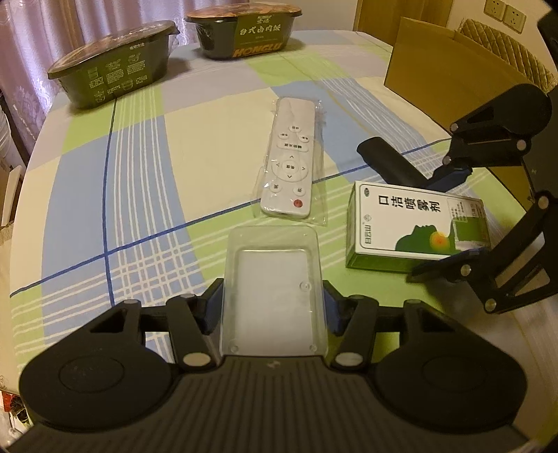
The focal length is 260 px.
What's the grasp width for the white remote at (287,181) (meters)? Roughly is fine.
~0.04 meters.
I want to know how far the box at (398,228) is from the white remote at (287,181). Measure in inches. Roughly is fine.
~4 inches.
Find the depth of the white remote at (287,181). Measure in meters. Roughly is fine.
~0.21 meters.
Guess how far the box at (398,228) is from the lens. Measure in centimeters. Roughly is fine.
~16 centimeters.
